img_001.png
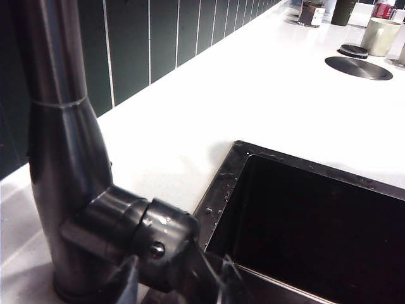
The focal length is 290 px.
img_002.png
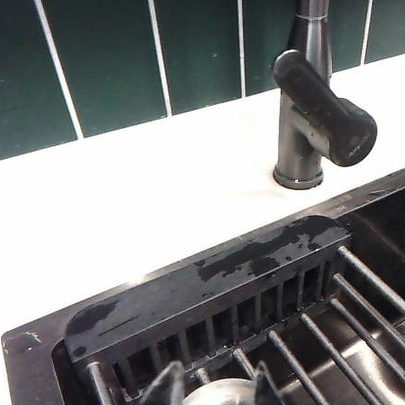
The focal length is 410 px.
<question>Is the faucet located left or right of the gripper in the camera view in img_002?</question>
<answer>Right.</answer>
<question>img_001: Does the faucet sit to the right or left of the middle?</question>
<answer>Left.</answer>
